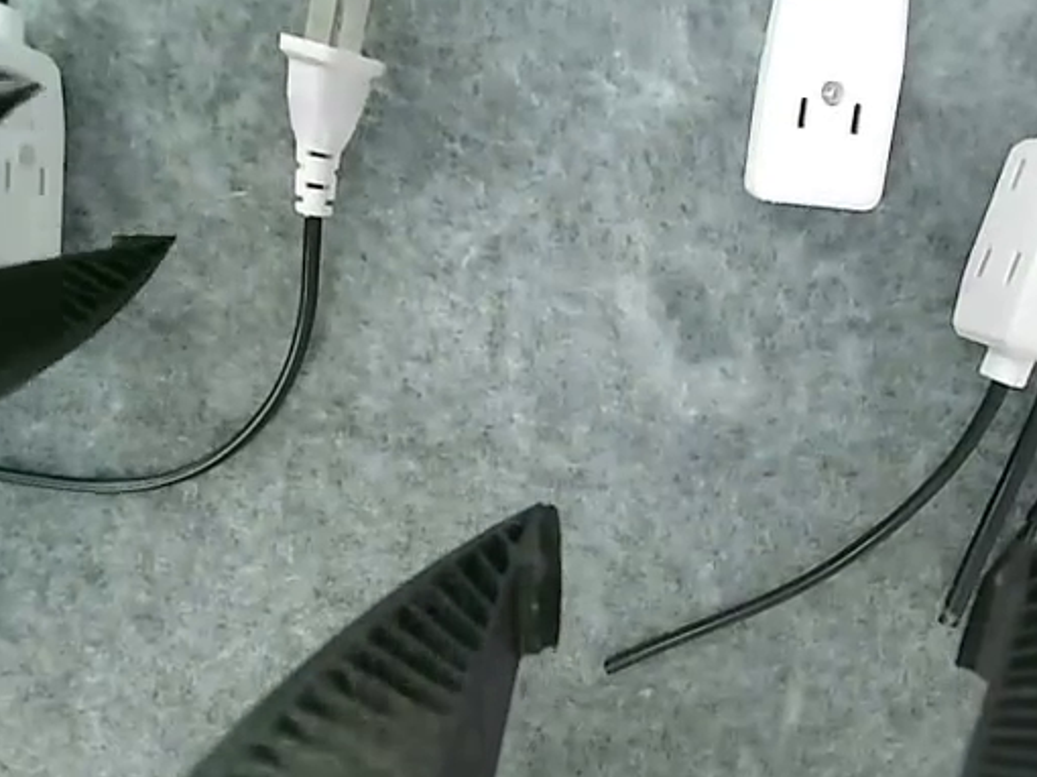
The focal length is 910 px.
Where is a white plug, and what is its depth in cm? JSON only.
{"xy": [830, 76], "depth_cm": 20.2}
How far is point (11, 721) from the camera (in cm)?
24.2
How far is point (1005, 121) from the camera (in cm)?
22.3
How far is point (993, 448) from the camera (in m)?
0.237
